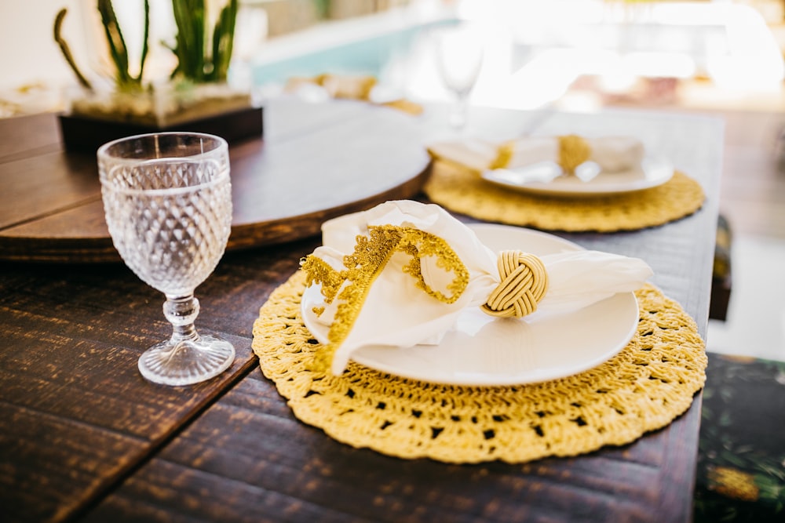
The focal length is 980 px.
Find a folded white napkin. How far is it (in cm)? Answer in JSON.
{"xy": [441, 269], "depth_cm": 75.4}
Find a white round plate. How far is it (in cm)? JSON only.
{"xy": [506, 336], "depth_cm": 75.0}
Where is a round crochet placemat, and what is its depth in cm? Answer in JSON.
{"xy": [488, 408], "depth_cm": 69.5}
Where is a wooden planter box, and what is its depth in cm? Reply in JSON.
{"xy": [158, 117], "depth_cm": 124.5}
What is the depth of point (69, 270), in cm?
94.0
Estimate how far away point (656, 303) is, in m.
0.846
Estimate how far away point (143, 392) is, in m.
0.716
